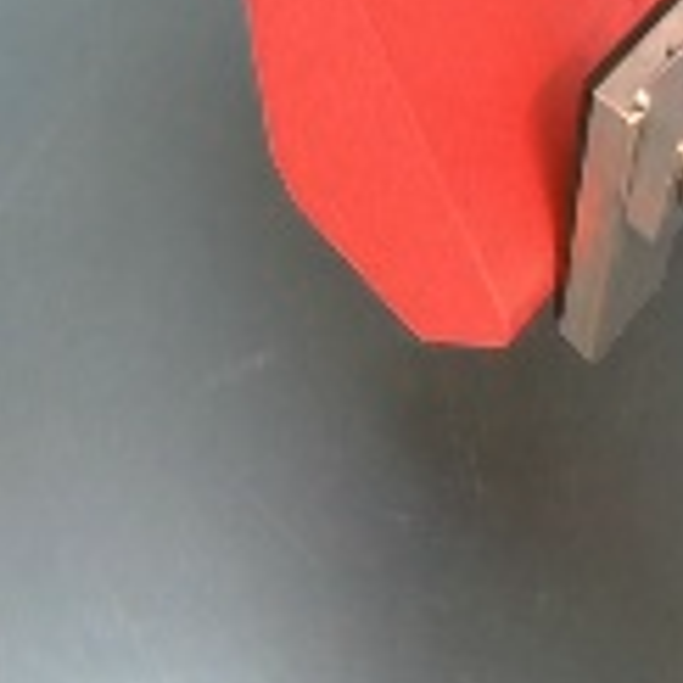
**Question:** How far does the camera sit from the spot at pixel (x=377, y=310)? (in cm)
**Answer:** About 21.2 cm.

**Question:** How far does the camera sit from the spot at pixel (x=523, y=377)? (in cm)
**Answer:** About 20.3 cm.

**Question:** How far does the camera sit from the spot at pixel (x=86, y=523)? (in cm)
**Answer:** About 18.9 cm.

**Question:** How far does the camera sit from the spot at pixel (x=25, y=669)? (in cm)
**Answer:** About 17.6 cm.

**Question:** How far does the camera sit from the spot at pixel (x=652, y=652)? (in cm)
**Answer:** About 17.4 cm.

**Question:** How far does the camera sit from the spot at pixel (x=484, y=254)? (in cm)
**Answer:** About 11.9 cm.

